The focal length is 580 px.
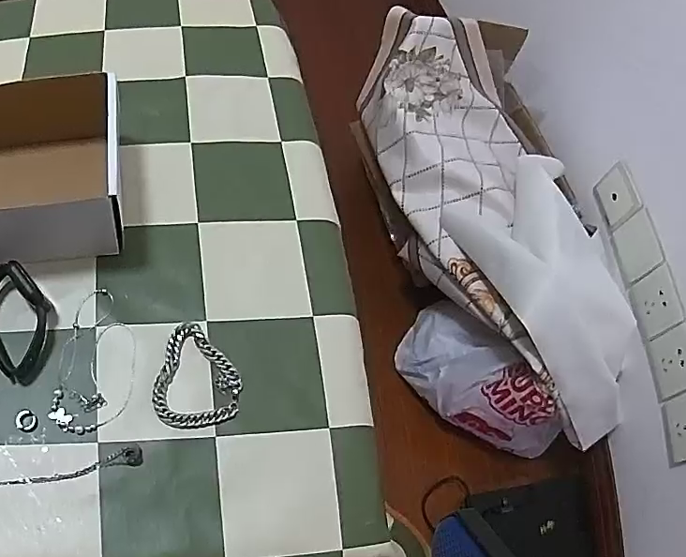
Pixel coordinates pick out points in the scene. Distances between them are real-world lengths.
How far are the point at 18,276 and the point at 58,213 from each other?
5.0 centimetres

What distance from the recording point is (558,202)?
2.466 feet

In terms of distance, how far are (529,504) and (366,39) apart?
1.043 metres

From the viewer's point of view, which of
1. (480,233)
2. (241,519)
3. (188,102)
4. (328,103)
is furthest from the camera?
(328,103)

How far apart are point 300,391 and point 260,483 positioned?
0.223 ft

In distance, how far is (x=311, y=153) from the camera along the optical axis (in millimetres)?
484

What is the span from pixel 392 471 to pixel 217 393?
1.745ft

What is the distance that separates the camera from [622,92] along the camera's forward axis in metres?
0.808

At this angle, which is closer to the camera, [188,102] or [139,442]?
[139,442]

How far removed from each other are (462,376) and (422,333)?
0.100m

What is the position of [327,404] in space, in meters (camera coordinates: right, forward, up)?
(-0.009, 0.385, -0.084)

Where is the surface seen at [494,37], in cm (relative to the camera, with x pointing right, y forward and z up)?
(27.3, 89.7, 40.3)

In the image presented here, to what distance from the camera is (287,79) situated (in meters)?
0.522

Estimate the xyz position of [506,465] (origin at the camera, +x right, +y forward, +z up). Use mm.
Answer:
(279, 886, -290)

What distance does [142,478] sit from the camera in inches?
12.91

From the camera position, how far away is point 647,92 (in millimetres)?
758

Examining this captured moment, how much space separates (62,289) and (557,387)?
59.0 cm

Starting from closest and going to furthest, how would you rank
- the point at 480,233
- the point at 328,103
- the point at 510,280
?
the point at 510,280, the point at 480,233, the point at 328,103

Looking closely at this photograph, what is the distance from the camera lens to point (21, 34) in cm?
48.0

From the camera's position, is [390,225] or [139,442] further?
[390,225]

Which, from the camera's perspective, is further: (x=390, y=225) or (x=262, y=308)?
(x=390, y=225)

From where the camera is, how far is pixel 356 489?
364 millimetres

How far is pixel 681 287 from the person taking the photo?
2.383ft
